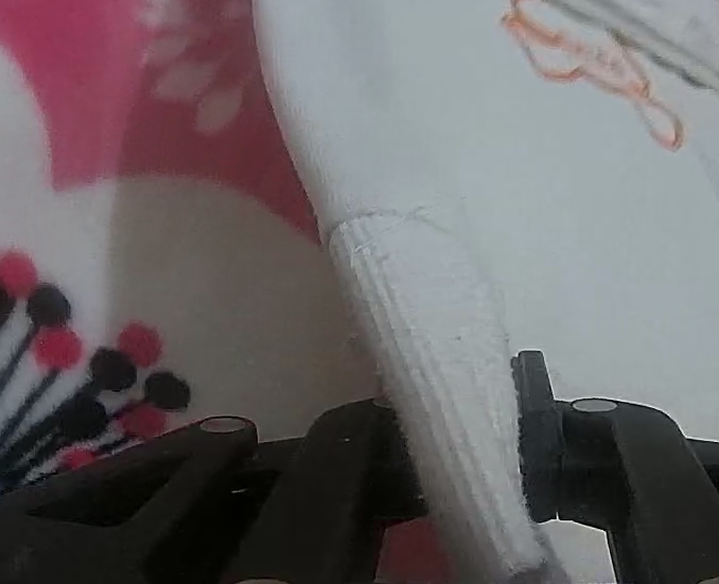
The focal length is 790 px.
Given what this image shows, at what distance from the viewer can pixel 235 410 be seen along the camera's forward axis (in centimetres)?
17.9

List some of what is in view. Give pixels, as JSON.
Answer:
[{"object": "white zip-up garment", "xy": [493, 78]}]

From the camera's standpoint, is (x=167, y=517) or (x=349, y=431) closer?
(x=167, y=517)

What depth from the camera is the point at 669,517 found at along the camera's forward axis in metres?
0.075

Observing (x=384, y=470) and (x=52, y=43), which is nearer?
(x=384, y=470)

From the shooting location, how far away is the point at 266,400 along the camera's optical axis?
0.607ft

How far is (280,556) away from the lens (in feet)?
0.241

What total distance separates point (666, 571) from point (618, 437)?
1.28 inches

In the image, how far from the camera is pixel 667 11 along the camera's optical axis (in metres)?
0.502

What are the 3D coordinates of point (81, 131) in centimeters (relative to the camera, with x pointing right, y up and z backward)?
(-7.0, 3.7, -18.7)

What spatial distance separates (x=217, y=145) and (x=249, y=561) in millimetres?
159

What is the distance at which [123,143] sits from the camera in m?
0.194

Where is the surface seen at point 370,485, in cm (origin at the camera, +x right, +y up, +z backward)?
(0.1, -2.3, -9.2)

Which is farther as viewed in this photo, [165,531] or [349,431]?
[349,431]

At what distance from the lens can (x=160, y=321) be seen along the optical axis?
178 millimetres

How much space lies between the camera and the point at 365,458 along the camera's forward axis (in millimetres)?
95

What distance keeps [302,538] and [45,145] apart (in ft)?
0.448

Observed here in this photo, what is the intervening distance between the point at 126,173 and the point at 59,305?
4.2 centimetres
